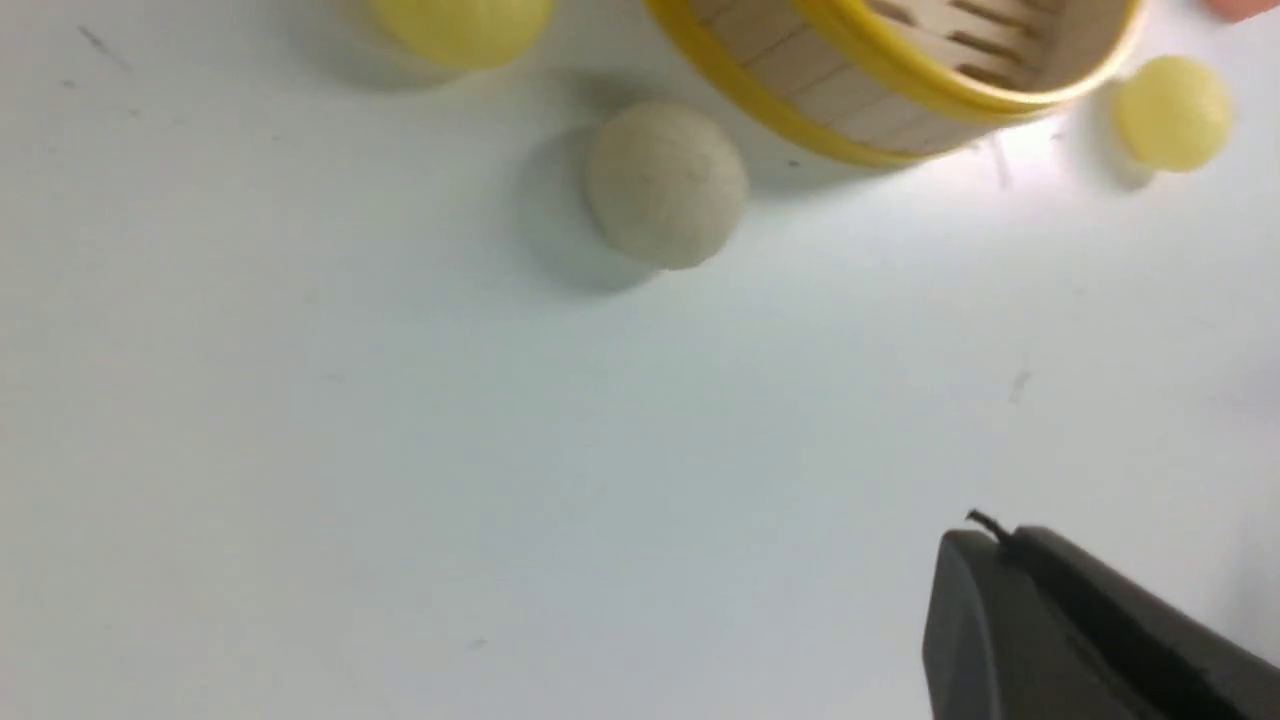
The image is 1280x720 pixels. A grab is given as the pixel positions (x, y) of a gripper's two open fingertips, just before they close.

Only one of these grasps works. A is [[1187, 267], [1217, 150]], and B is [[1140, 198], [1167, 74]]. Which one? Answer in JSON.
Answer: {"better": "B", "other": "misses"}

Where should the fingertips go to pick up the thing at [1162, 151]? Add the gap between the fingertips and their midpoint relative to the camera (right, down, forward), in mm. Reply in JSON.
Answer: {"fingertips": [[1122, 47], [1167, 198]], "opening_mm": 77, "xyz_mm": [245, -121, 444]}

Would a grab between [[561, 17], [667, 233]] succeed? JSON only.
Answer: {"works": false, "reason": "finger_hits_object"}

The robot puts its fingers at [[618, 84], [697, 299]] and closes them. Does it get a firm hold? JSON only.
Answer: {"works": true}

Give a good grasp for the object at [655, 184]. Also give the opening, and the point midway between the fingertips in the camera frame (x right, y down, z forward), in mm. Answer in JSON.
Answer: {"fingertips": [[593, 90], [700, 297]], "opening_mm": 74, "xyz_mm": [1, -57, 292]}

